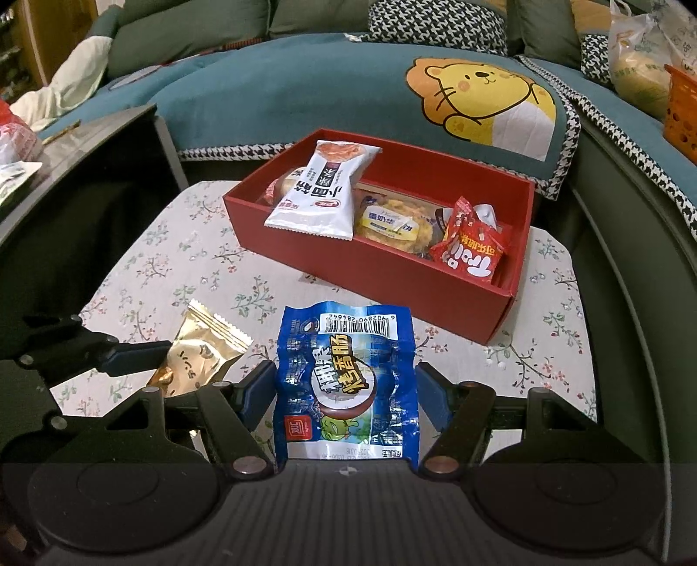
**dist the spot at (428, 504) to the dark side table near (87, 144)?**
About 58.5 cm, straight-line.

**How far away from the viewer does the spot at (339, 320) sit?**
About 15.2 cm.

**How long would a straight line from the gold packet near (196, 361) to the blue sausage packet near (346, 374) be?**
About 9.7 cm, straight-line.

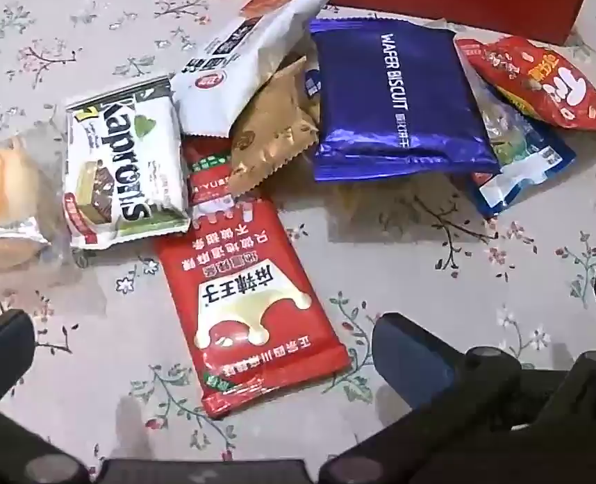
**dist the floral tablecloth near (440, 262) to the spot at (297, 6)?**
About 15.7 cm, straight-line.

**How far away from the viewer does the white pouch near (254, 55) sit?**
About 25.2 cm.

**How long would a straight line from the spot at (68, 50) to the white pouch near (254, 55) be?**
About 15.2 cm, straight-line.

